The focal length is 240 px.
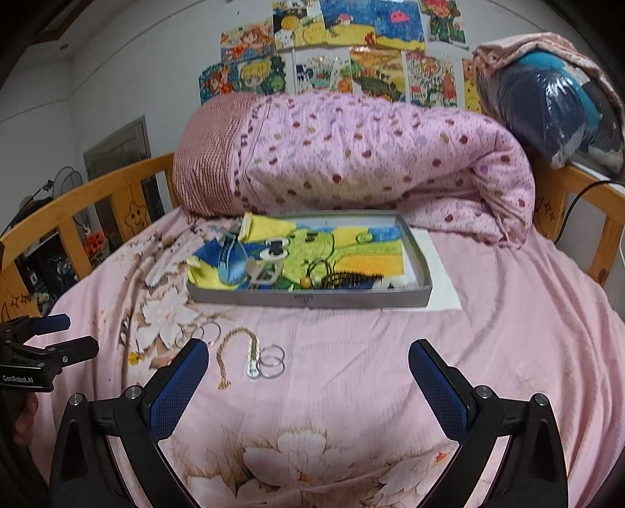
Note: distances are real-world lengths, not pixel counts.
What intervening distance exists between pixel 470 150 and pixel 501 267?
222 mm

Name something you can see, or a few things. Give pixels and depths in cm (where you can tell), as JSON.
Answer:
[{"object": "bedsheet", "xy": [488, 332], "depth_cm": 22.1}, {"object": "gold chain", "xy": [253, 344]}, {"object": "grey tray", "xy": [313, 299], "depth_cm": 30.1}, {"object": "rolled quilt", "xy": [371, 156], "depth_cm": 39.7}]

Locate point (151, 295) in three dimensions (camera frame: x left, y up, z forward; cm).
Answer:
(27.2, -4.0, 35.4)

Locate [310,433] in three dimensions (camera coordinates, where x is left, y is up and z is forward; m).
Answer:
(-0.002, -0.140, 0.175)

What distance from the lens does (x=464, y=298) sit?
0.940 ft

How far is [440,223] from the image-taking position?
0.448 metres

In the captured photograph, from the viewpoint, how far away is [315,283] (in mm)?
336

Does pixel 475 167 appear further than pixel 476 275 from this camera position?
Yes

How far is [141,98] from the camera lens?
966mm

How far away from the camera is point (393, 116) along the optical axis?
42.1 centimetres

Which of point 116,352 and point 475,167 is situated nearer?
point 116,352

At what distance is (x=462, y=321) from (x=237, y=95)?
0.843 m

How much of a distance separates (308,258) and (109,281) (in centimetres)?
41.4

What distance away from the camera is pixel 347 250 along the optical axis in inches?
16.65

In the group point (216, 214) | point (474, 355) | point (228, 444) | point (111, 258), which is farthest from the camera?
point (216, 214)

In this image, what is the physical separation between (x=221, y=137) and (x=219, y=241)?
0.303 metres

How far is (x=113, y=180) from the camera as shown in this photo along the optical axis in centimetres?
43.9

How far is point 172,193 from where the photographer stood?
0.709m
